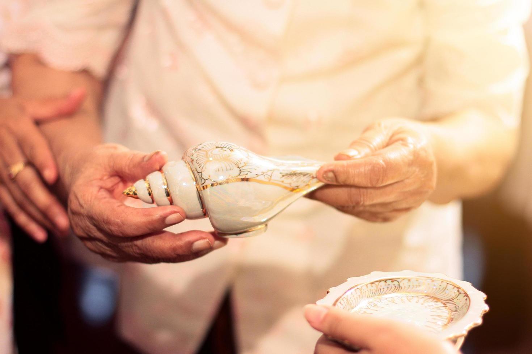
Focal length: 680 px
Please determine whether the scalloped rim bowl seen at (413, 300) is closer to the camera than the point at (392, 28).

Yes

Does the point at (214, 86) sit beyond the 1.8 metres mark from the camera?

No

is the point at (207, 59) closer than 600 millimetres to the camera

No

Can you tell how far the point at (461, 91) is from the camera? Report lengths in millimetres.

782 millimetres

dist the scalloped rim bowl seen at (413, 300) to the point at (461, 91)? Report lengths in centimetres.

32.6 centimetres

